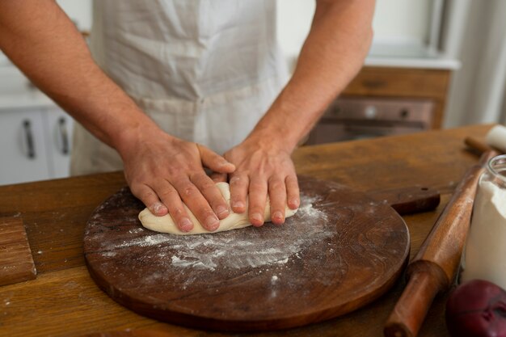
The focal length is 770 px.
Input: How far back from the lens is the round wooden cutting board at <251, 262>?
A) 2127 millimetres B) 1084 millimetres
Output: B)
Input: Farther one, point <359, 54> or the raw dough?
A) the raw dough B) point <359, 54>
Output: B)
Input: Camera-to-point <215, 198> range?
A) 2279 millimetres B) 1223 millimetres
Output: B)
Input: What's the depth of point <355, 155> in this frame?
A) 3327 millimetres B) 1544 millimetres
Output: B)
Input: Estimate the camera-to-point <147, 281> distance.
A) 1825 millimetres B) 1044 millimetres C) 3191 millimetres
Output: B)
